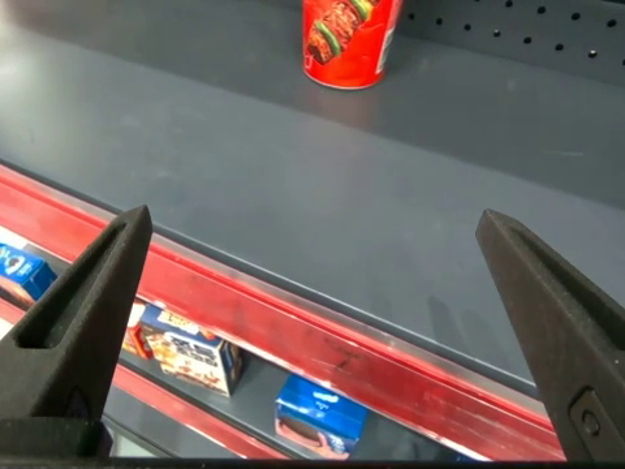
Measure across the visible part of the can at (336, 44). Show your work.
Actual size ≈ 6.1 cm
Endpoints: (304, 44), (387, 44)
Size in pixels = 387 - 304 = 83 px
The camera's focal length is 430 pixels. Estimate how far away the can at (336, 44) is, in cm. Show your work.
Distance = focal length · actual size / size in pixels = 430 · 6.1 / 83 = 31.6 cm
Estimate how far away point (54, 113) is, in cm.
29.3
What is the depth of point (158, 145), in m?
0.278
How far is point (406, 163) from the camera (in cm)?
27.4
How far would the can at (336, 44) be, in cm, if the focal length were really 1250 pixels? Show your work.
Distance = focal length · actual size / size in pixels = 1250 · 6.1 / 83 = 91.9 cm
